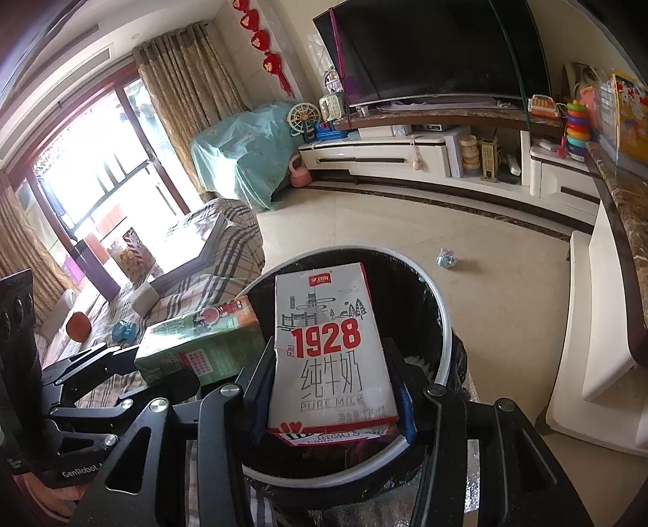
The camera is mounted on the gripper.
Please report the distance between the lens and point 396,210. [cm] 120.8
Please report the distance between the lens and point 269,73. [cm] 163.4
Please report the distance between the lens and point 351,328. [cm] 10.3
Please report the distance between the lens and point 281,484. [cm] 9.8
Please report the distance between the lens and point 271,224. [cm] 160.0
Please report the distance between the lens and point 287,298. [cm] 12.0
